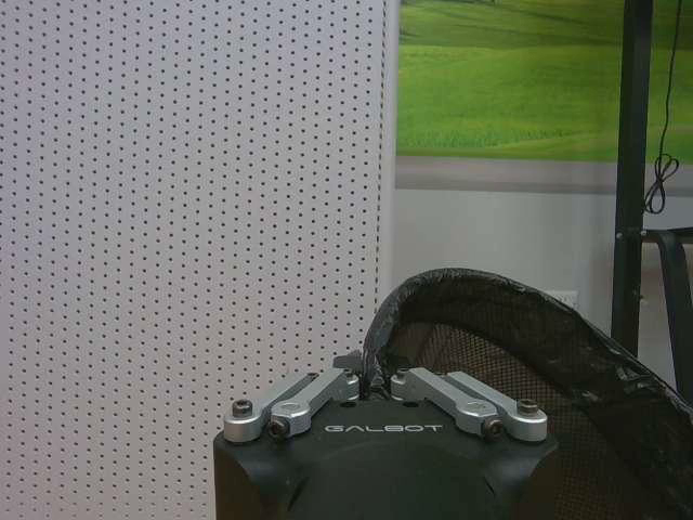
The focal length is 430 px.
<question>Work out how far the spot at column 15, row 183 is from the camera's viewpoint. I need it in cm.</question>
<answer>55.6 cm, roughly.</answer>
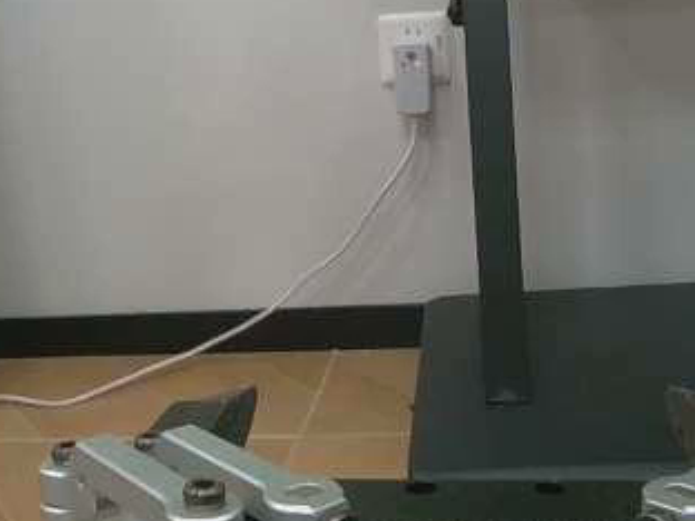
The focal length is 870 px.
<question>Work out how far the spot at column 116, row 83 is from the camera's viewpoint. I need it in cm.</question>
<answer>114.0 cm, roughly.</answer>
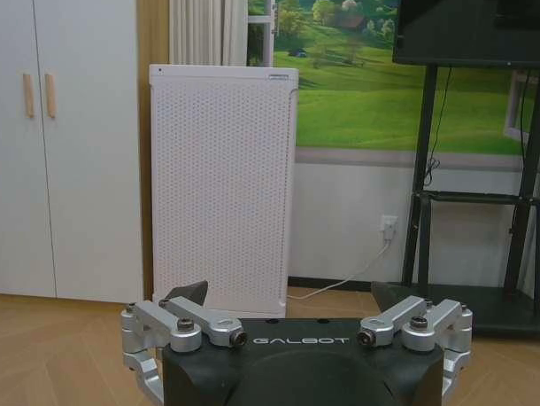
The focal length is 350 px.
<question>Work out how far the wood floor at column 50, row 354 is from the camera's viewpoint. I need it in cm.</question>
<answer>126.2 cm, roughly.</answer>
